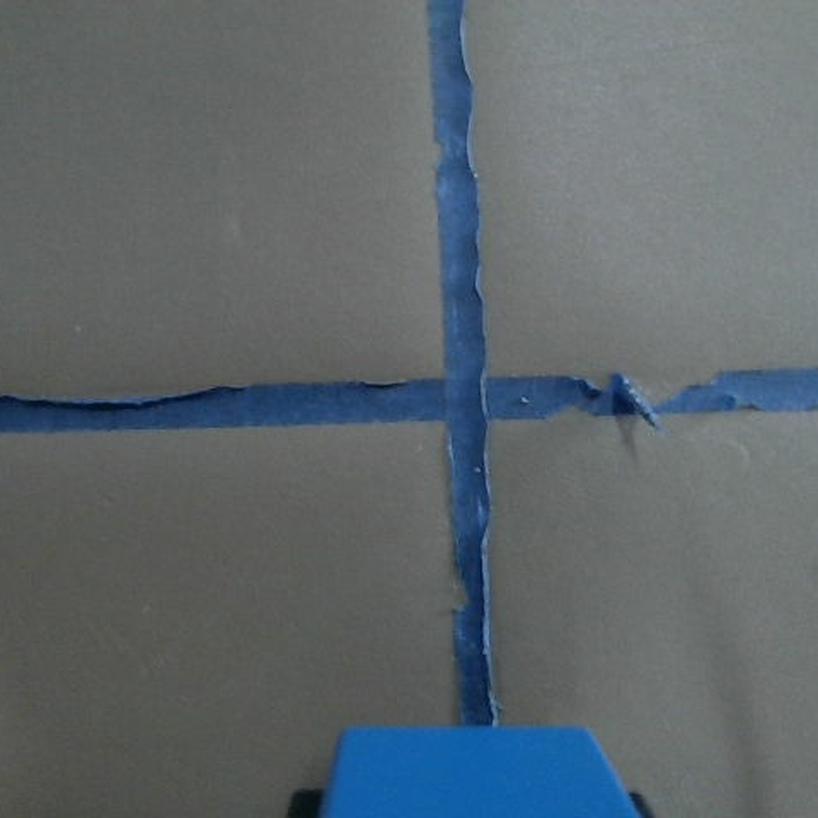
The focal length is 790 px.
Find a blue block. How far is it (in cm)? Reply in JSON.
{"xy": [391, 771], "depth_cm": 13.0}
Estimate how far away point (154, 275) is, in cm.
18.7
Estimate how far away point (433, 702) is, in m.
0.18
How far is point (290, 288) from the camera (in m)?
0.19
